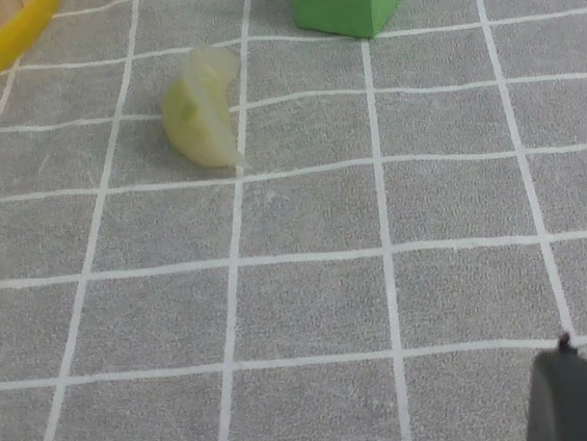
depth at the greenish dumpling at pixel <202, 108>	33 cm.
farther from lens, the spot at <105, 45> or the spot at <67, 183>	The spot at <105, 45>.
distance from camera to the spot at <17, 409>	27 cm.
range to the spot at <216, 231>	31 cm.
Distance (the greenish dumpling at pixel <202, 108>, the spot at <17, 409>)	12 cm.
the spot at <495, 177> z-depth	31 cm.
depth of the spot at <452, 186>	31 cm.
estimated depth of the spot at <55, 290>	30 cm.
